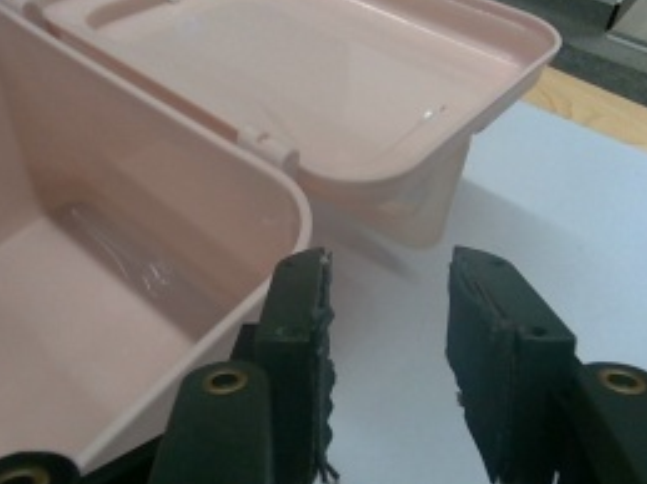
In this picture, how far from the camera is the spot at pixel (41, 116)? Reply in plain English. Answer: The camera depth at the spot at pixel (41, 116) is 11.0in.
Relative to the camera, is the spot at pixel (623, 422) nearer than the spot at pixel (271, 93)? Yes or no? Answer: Yes.
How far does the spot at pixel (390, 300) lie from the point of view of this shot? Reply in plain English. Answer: In this image, the depth of the spot at pixel (390, 300) is roughly 11.1in.
